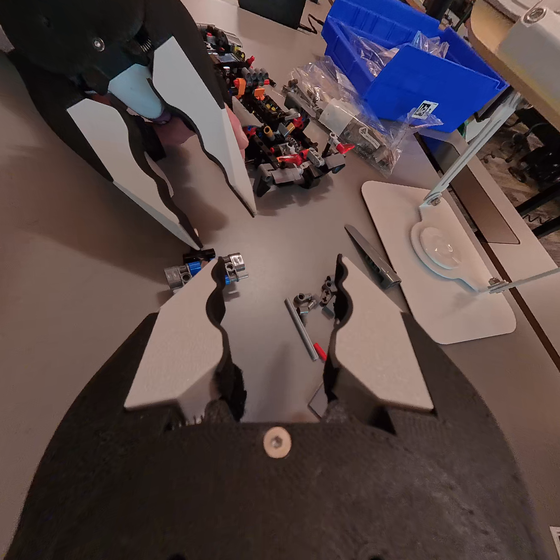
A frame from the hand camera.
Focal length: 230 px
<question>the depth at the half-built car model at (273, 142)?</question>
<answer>26.9 cm.</answer>
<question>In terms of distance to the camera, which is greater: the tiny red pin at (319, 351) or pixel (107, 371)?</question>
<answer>The tiny red pin at (319, 351) is more distant.</answer>
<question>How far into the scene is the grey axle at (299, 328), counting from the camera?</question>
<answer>It's roughly 19.7 cm from the lens.</answer>
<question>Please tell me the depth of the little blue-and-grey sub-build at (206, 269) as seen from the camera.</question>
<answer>11.5 cm, roughly.</answer>
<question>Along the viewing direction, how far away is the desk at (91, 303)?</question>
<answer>Estimated at 15.9 cm.</answer>
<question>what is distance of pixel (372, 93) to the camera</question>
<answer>Roughly 38.4 cm.</answer>
